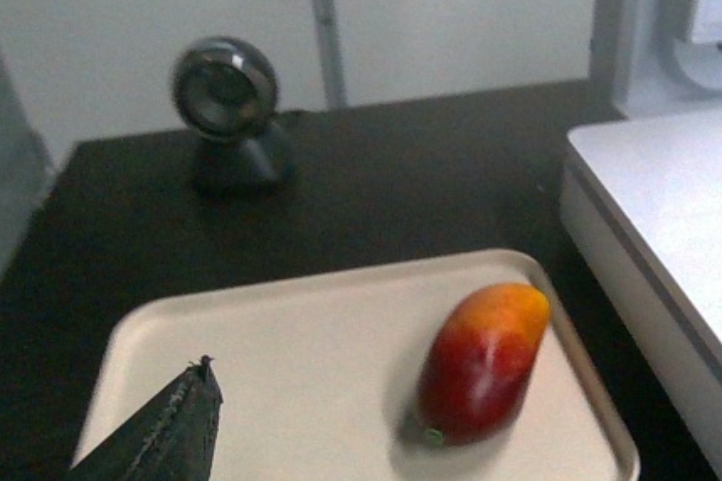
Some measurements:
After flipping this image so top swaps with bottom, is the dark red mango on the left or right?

right

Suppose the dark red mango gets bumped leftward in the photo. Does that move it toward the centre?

yes

